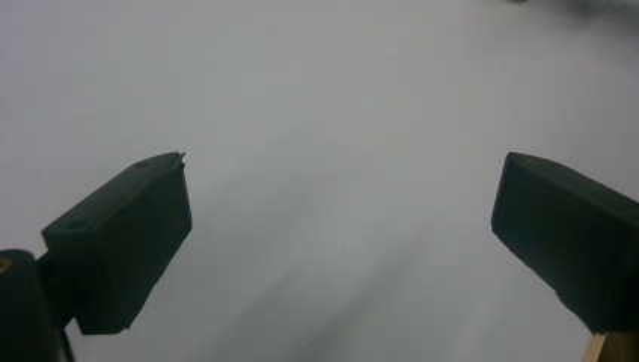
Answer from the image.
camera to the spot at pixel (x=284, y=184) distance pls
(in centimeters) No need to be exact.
16
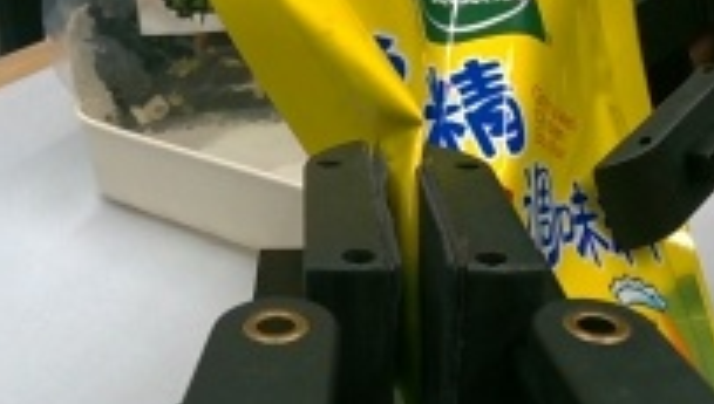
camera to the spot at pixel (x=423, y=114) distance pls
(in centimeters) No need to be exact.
13
